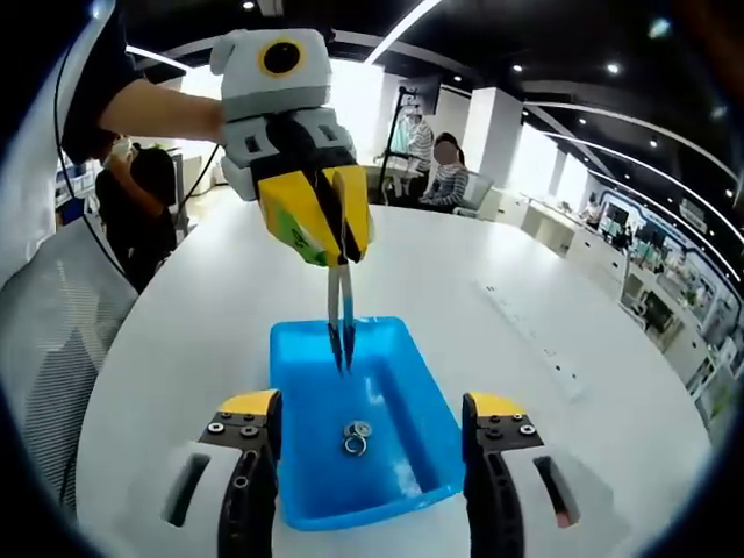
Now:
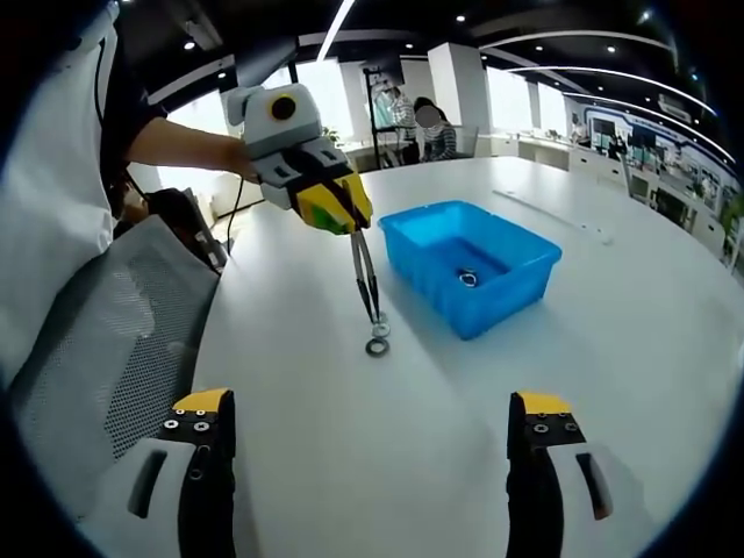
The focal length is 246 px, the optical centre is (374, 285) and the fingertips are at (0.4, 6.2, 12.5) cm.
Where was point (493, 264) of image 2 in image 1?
[402, 428]
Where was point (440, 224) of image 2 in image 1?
[364, 342]
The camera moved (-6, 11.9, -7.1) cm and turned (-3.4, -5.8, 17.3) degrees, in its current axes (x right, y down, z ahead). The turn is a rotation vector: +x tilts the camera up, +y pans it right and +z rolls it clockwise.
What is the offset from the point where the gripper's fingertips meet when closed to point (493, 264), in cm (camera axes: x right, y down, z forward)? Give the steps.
Same point in image 1: (402, 428)
Lens distortion: too large to triangulate
Estimated depth: about 25.7 cm
Right of the camera: about 13.6 cm
Down from the camera: about -2.4 cm
From the fingertips = (right, down, depth) - fingertips = (13.6, -2.4, 25.7) - (0.4, 6.2, 12.5) = (13.2, -8.6, 13.2) cm
Between the fingers? no
